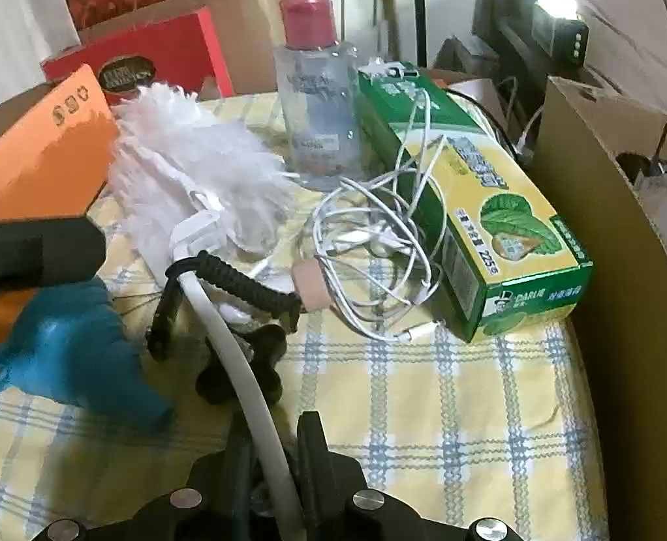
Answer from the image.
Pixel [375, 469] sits 138 mm from the camera.
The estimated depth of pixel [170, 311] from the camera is 157 mm.
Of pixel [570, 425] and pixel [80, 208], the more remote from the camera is pixel [80, 208].
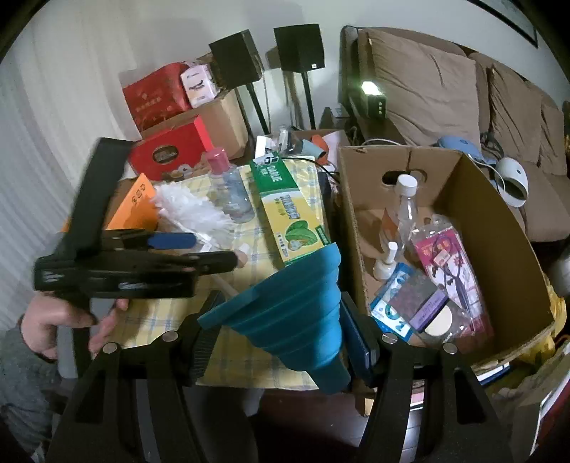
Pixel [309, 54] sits 651 mm from the camera.
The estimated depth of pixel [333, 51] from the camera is 759 mm.
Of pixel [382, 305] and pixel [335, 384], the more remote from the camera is pixel [382, 305].
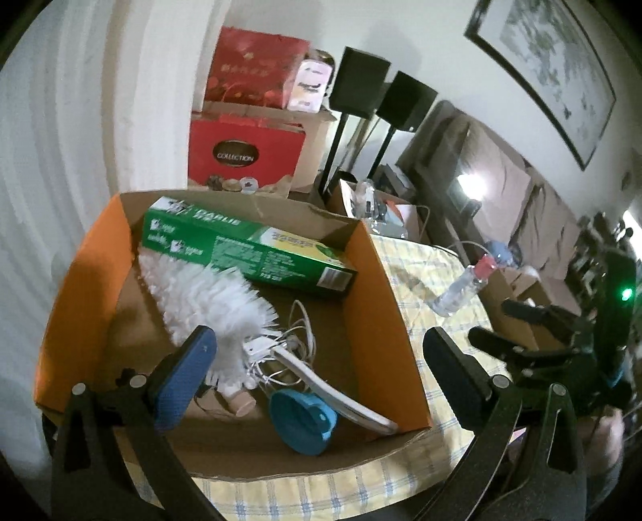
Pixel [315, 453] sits 158 mm from the camera.
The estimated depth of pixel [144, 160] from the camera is 268 mm.
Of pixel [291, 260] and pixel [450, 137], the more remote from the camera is pixel [450, 137].
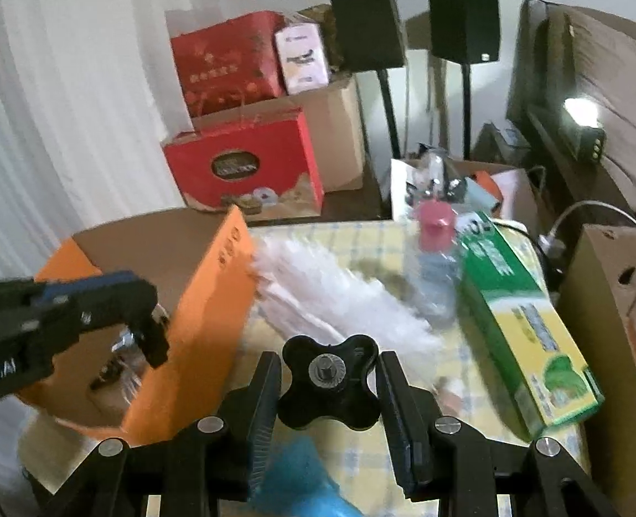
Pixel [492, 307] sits 246 mm from the camera.
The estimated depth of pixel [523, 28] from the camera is 722 mm.
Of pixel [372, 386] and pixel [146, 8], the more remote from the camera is pixel [146, 8].
